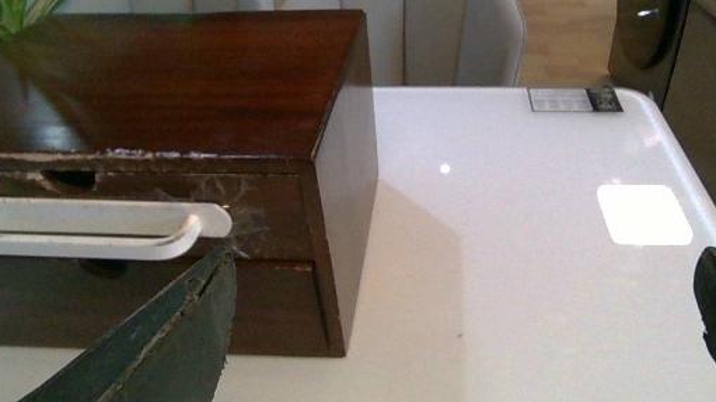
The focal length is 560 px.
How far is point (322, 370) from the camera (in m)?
0.463
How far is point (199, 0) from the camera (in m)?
1.208
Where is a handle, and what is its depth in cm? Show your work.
Location: (6, 226)
Opposite edges: (98, 259), (99, 201)
Apparent span = √((99 - 98)² + (259 - 201)²) = 58 px
Actual span ≈ 4.0 cm
Depth = focal length · actual span / apparent span = 560 · 4.0 / 58 = 38.6 cm
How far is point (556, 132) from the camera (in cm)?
77.5
